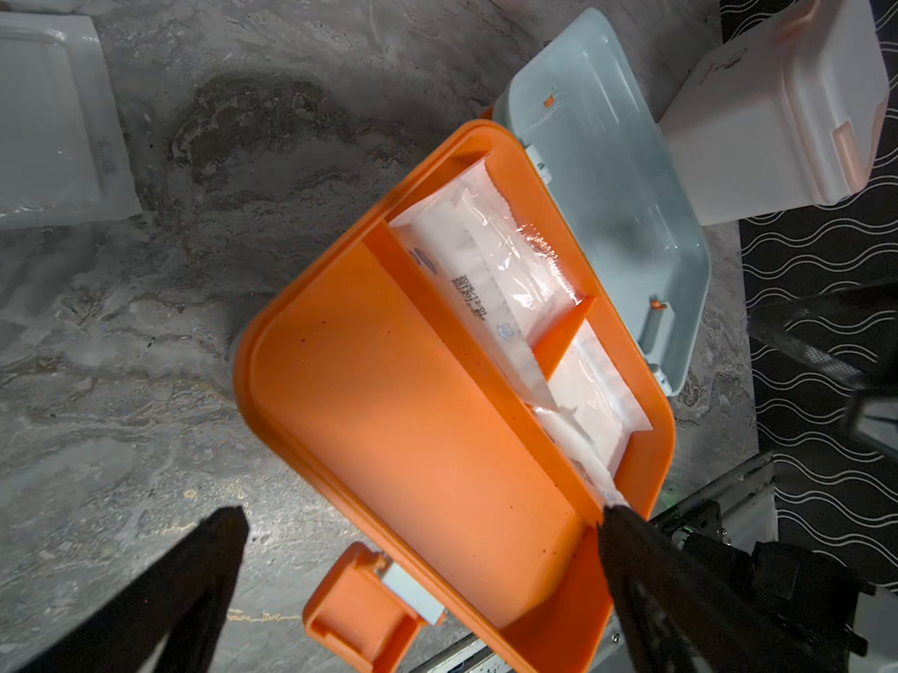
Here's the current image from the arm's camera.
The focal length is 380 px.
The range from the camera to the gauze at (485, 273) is 153 millimetres.
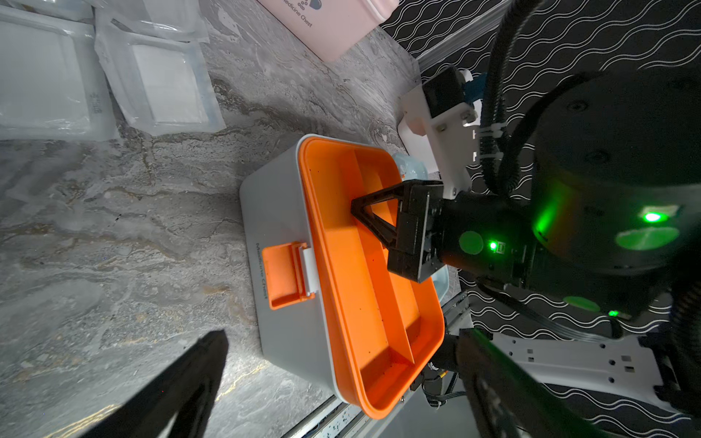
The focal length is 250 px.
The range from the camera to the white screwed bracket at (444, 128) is 200 millimetres.
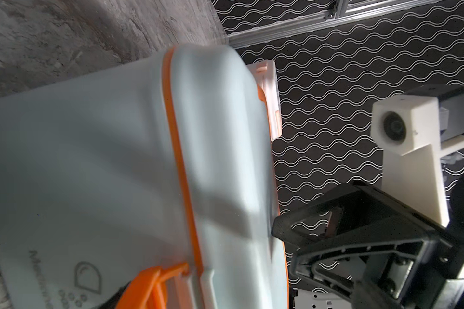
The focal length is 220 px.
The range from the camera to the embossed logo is 112 millimetres.
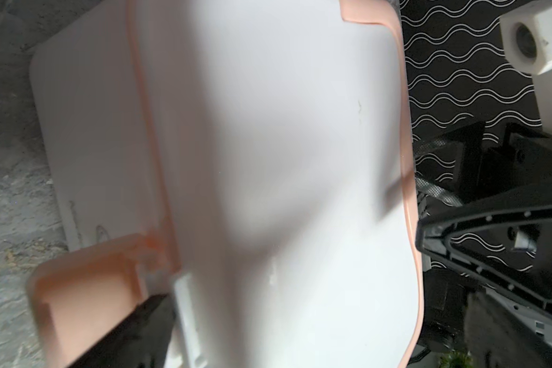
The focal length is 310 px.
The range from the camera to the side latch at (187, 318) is 97 millimetres.
